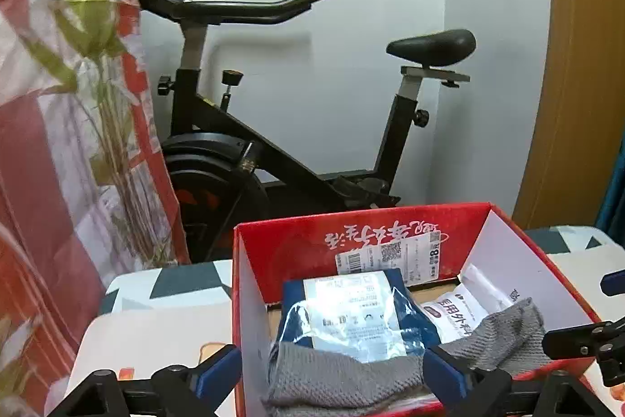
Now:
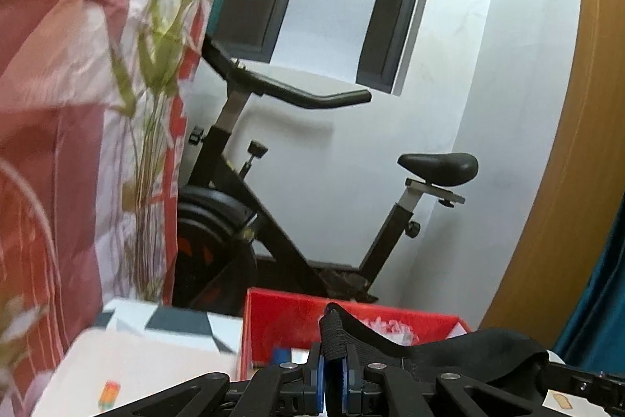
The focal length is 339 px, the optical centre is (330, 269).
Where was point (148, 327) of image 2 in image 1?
[153, 298]
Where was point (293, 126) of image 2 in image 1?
[266, 45]
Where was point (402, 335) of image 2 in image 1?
[428, 236]
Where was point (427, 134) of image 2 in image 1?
[413, 19]
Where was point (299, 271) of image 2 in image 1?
[312, 188]
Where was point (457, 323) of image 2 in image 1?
[490, 210]
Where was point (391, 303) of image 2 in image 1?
[415, 198]
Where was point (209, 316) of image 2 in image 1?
[216, 265]
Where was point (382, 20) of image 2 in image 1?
out of view
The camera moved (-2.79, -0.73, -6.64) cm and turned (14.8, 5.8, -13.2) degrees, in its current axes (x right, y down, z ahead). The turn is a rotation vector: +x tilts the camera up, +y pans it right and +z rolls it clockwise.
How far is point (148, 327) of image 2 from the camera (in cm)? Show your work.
Match in image 1: (153, 298)
Lens distortion: too large to triangulate
Depth by eye ≈ 44.7 cm
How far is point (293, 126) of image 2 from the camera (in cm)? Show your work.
Match in image 1: (266, 45)
Lens distortion: too large to triangulate
Depth by eye ≈ 107.4 cm
